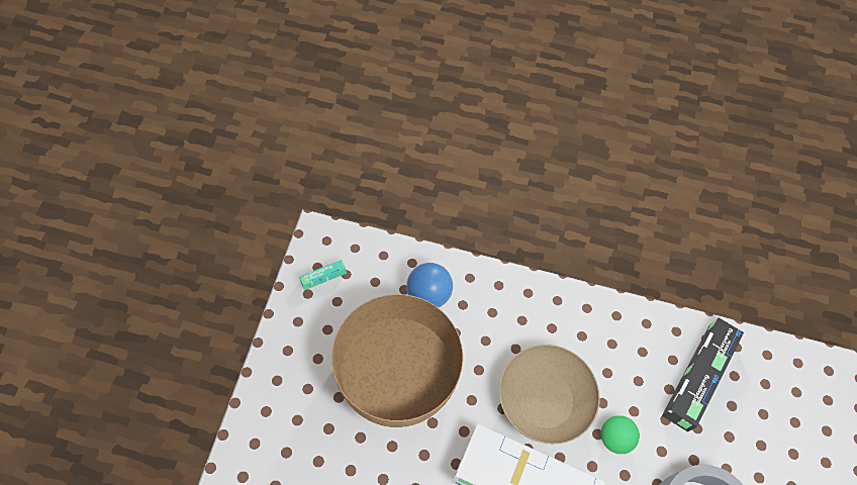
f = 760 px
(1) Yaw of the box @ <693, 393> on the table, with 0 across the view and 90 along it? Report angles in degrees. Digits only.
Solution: 56
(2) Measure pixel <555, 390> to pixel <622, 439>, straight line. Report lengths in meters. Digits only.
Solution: 0.094
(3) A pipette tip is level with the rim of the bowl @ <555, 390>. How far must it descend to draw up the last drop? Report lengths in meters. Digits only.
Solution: 0.030
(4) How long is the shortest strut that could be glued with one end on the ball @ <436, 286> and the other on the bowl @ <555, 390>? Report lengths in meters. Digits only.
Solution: 0.104
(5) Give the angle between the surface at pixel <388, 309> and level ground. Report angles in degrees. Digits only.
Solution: 82
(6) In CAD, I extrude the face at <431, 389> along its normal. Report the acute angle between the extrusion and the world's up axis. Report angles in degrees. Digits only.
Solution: 0
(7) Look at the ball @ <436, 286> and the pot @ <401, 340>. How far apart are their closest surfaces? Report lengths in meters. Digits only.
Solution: 0.008
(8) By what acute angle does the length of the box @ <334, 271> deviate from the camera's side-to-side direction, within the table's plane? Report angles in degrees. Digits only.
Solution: 25
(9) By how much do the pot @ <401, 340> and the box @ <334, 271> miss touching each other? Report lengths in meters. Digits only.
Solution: 0.074
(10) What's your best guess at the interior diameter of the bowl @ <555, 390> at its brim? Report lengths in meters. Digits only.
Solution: 0.112
